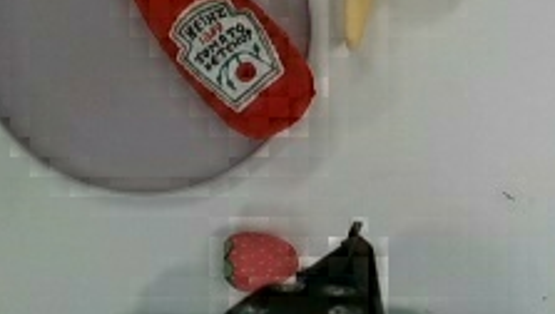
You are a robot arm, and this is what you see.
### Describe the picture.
A red ketchup bottle lies on a round grey plate on a white surface, with a strawberry near a black gripper and part of a yellow object at the top edge.

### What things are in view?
A ketchup bottle, a round grey plate, a strawberry, part of a yellow object and a black gripper.

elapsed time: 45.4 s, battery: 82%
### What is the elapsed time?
The elapsed time is 45.4 s.

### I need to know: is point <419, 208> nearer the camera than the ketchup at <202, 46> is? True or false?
False

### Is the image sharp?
No, it is rather blurry with blocky compression artifacts.

